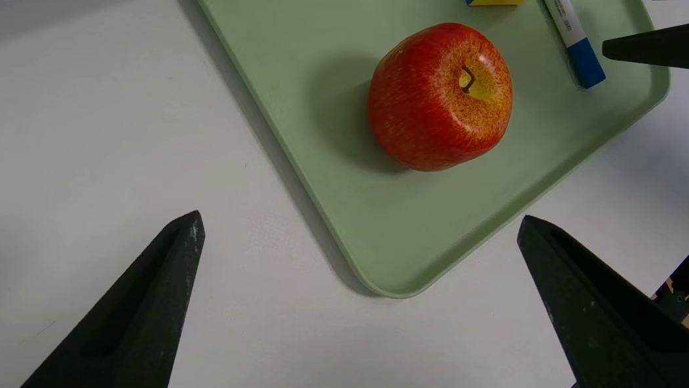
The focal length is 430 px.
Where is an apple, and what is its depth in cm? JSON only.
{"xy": [440, 95], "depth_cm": 21.2}
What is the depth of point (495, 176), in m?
0.309
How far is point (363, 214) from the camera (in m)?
0.264
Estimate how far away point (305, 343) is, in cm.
24.5
